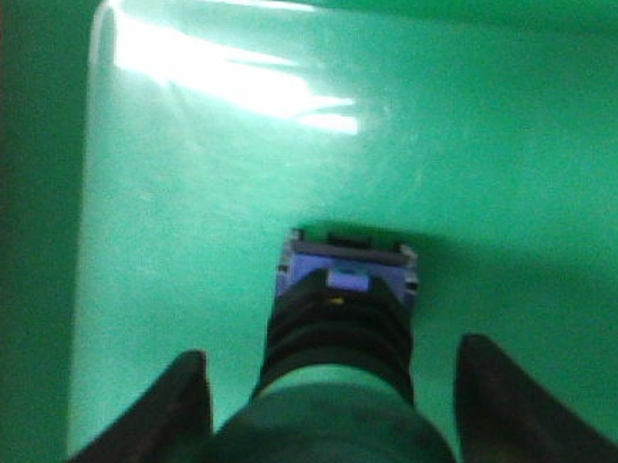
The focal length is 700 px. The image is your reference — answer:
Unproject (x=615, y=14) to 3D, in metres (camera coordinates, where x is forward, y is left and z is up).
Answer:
(0.140, -0.062, 0.044)

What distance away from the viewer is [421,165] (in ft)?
0.547

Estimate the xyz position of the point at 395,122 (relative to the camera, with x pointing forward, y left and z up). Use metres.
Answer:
(0.165, -0.021, 0.026)

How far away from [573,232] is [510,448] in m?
0.085

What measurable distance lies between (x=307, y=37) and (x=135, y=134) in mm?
48

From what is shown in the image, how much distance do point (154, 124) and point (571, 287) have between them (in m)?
0.109

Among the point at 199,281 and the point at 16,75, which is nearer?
the point at 16,75

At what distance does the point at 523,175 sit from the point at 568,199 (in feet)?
0.040

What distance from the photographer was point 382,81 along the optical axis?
6.41 inches

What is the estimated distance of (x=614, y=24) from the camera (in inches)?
5.73

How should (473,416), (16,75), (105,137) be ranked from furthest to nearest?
1. (105,137)
2. (16,75)
3. (473,416)

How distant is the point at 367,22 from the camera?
15.9 cm

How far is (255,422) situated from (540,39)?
0.111 m

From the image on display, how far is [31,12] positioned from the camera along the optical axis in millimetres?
149

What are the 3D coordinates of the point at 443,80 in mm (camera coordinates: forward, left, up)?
(162, -32, 35)

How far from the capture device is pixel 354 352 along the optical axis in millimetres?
108

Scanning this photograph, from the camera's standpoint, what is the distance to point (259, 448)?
3.26 inches

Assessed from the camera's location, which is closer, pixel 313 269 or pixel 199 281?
pixel 313 269

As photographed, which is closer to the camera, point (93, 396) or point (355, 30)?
point (355, 30)

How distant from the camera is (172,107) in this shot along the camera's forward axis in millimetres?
168

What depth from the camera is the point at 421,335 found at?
0.176 meters

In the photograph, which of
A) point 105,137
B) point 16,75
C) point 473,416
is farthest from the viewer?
point 105,137
